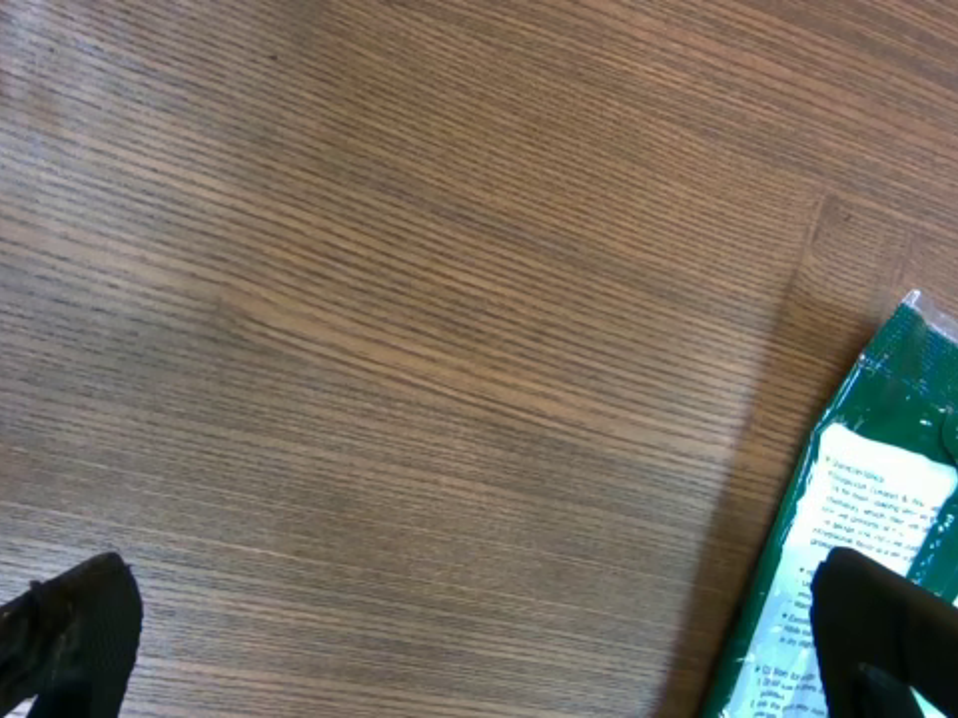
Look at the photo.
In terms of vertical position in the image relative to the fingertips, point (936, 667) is further down.
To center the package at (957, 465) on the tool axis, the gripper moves 0.160 m to the right and 0.053 m down.
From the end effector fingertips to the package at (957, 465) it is 0.199 m.
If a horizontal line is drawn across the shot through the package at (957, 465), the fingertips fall below it.
